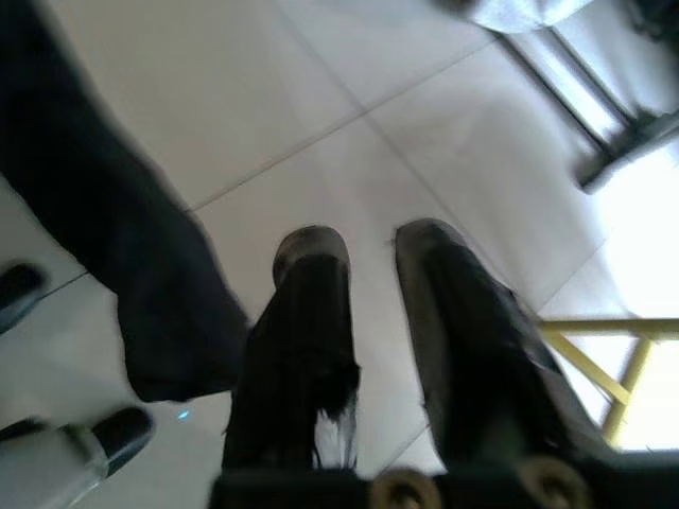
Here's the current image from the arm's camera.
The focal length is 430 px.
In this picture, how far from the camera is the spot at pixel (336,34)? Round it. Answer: 0.92 m
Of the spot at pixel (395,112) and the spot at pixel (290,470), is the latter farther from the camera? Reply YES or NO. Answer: NO
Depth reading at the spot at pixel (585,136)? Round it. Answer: 0.96 m
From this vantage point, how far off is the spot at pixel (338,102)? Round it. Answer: 0.87 m
